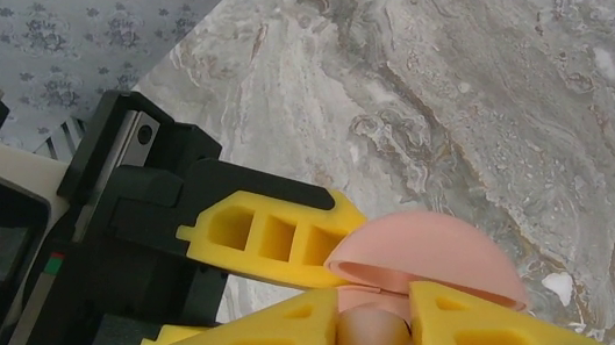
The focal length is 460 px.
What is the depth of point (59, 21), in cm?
55.4
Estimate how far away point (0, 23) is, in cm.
51.8
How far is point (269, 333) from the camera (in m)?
0.071
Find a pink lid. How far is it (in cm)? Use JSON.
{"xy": [399, 249], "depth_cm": 9.8}
